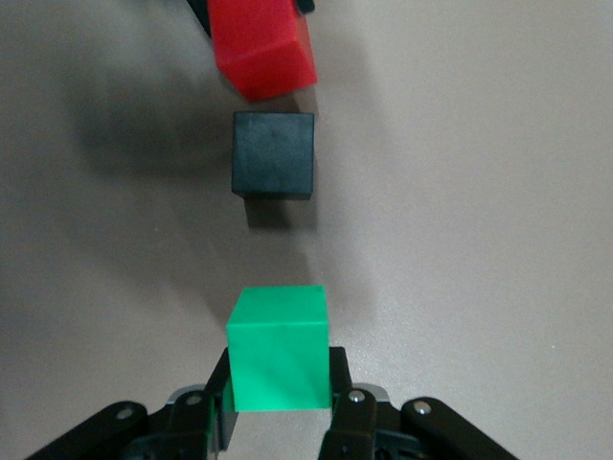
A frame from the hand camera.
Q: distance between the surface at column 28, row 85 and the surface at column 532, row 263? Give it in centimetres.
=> Somewhere around 27.4 cm.
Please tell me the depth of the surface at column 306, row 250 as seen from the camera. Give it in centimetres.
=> Maybe 19.0 cm.
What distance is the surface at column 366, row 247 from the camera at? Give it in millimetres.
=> Estimated at 191 mm.
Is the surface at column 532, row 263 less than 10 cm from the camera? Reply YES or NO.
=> NO
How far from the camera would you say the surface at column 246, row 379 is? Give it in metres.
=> Depth: 0.125 m.
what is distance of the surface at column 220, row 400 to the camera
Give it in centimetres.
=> Roughly 12.2 cm.
